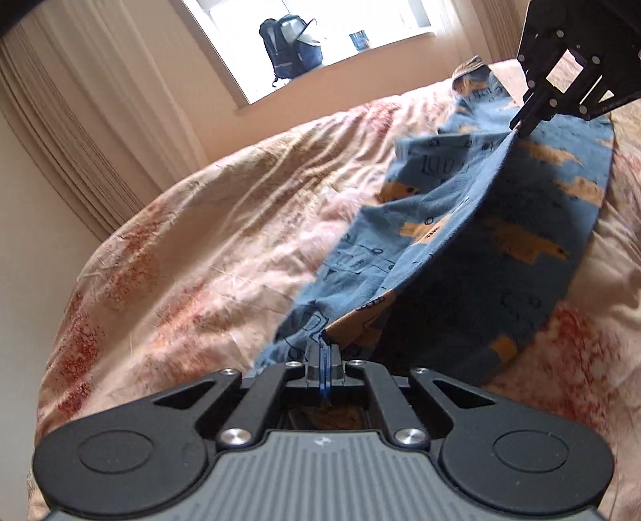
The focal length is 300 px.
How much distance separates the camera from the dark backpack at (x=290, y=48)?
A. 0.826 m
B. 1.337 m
B
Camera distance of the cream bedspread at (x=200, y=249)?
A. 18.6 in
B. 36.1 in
A
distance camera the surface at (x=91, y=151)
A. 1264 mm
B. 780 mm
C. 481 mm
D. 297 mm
A
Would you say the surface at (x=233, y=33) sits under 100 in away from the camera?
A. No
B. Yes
B
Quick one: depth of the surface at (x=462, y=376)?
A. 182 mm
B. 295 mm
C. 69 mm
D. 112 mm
A
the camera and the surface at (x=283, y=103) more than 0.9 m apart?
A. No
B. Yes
B
